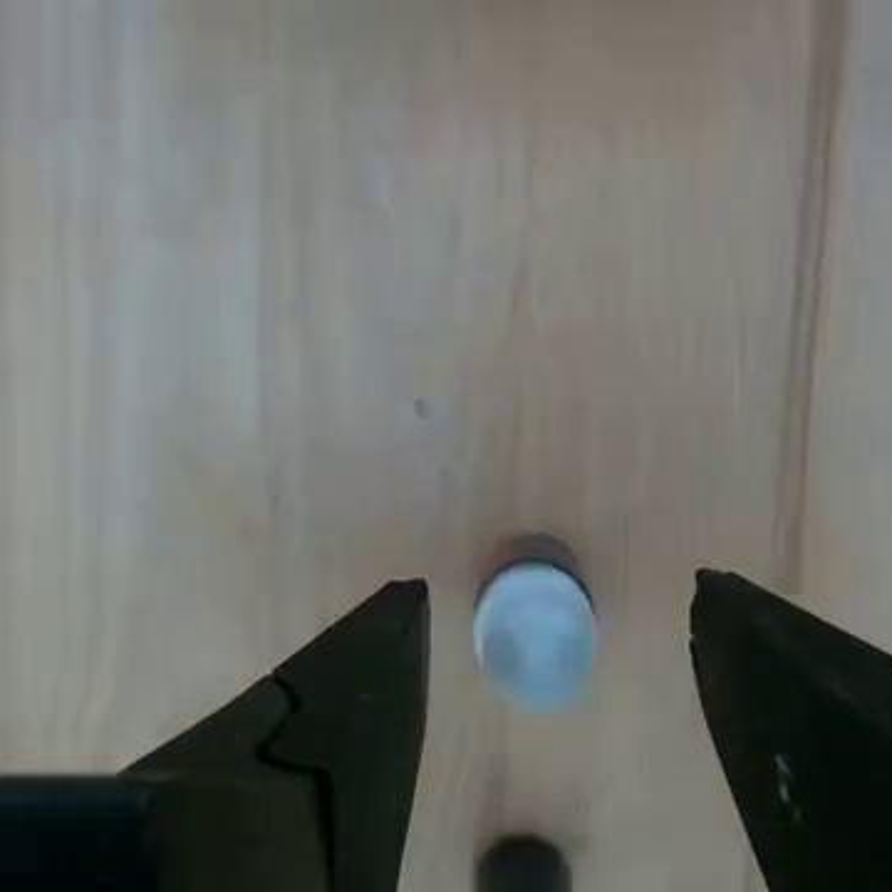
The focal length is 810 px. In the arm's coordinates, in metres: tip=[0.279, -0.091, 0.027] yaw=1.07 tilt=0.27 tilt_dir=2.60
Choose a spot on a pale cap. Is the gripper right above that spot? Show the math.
Pale cap: at (533, 628)
Spot straight below the gripper: (546, 575)
Gap right in the picture ≈ -0.002 m
Gap up in the picture ≈ -0.007 m
Picture right, in the arm's axes = (cos(yaw), sin(yaw)) = (cos(1.07), sin(1.07)) = (0.480, 0.877)
Picture up, in the arm's axes = (-sin(yaw), cos(yaw)) = (-0.877, 0.480)
Move = gap right * picture right + gap up * picture up = -0.002 * (0.480, 0.877) + (-0.007) * (-0.877, 0.480) = (0.005, -0.005) m
Target = tip + move = (0.279, -0.091) + (0.005, -0.005) = (0.284, -0.096) m
Distance to move = sqrt(0.005^2 + (-0.005)^2) = 0.007 m
Lined up (within 0.02 m)? 0.007 < 0.02, so yes
